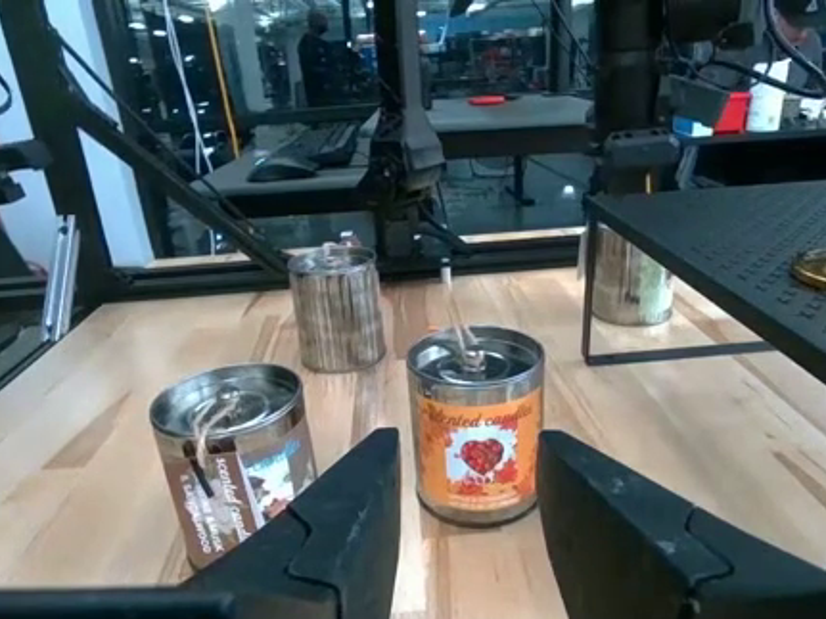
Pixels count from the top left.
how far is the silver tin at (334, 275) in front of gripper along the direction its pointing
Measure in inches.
16.1 inches.
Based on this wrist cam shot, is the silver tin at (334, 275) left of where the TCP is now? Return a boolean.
true
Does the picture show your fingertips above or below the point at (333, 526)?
Above.
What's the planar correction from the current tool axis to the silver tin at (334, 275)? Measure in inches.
3.0 inches to the left, 2.7 inches down.
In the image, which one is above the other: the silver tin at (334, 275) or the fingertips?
The silver tin at (334, 275).
